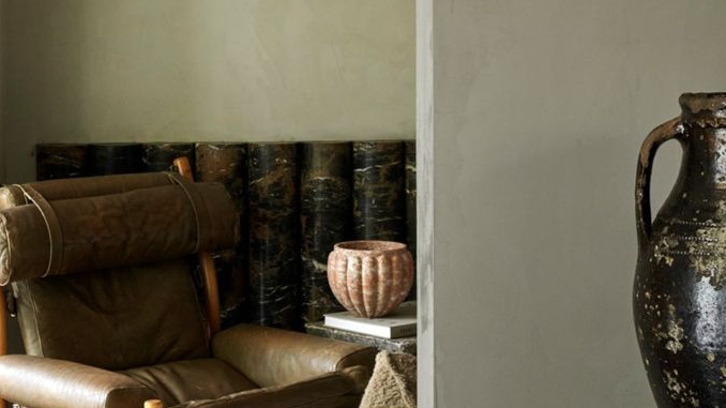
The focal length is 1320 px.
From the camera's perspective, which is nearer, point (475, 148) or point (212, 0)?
point (475, 148)

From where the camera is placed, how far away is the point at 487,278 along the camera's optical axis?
71.8 inches

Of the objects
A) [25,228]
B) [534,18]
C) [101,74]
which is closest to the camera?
[534,18]

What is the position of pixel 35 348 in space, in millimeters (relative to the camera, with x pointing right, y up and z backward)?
(-938, -415, -3732)

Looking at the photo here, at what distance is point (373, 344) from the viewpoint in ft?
12.8

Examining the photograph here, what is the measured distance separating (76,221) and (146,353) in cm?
49

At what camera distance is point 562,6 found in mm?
1818

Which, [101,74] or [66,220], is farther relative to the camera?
[101,74]

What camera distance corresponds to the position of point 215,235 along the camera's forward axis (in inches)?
159

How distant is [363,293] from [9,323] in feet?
3.78

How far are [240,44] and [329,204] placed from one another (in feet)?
2.08

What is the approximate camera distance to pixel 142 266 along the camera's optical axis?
4.05 m

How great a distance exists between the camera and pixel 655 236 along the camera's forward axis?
1.56m

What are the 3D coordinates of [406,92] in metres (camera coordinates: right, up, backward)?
(0.15, 0.39, -4.59)

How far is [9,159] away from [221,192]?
32.0 inches

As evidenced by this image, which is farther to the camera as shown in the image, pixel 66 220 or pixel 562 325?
pixel 66 220

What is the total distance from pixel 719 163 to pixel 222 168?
3.02 metres

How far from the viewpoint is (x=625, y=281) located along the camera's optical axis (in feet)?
6.00

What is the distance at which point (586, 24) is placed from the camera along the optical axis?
1820mm

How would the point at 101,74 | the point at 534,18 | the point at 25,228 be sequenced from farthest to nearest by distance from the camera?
the point at 101,74, the point at 25,228, the point at 534,18

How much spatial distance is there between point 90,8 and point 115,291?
1.06 meters

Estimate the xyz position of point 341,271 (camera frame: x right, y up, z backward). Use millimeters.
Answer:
(-67, -203, -3962)

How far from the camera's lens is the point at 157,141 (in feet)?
14.7
